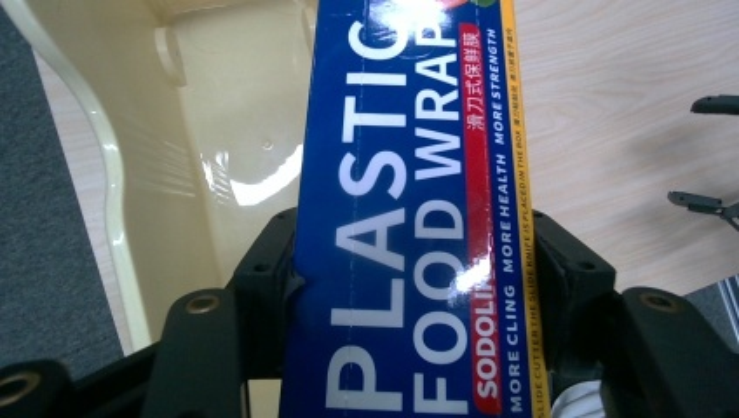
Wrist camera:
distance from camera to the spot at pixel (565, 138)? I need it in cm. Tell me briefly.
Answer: Depth: 42.4cm.
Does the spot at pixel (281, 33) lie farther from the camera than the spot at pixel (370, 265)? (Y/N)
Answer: Y.
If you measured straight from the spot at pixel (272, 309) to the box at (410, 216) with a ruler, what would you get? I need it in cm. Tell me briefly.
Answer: Roughly 3.6cm in a straight line.
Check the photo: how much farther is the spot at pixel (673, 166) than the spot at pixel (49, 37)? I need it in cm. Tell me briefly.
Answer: The spot at pixel (673, 166) is 26.8cm farther back.
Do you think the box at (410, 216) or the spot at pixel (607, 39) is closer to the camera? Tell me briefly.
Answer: It's the box at (410, 216).
